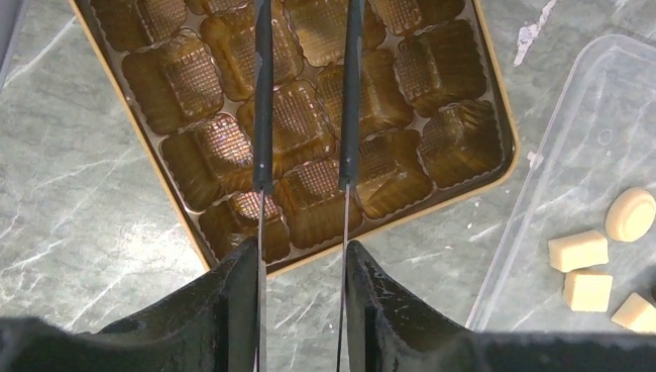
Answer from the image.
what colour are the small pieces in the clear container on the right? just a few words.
pale beige or cream
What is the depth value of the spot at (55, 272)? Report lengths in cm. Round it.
The z-distance from the camera to the spot at (55, 272) is 28 centimeters.
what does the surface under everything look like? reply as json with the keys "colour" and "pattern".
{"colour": "grey", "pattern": "marbled with pale veins"}
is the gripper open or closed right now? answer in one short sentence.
the gripper is open, with a gap between its two fingers.
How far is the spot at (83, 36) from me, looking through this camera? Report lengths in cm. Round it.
The camera sees the spot at (83, 36) at a depth of 25 centimeters.
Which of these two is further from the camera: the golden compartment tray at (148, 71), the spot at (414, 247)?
Out of the golden compartment tray at (148, 71) and the spot at (414, 247), the one further from the camera is the spot at (414, 247).
